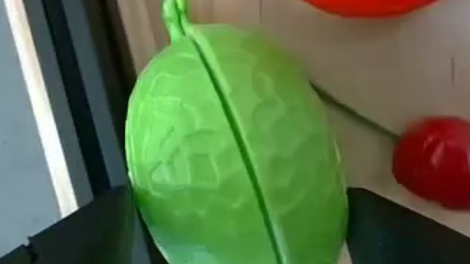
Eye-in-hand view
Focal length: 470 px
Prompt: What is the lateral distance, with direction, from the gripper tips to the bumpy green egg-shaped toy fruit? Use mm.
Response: 3 mm left

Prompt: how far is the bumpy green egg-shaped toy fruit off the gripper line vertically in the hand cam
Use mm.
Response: 20 mm up

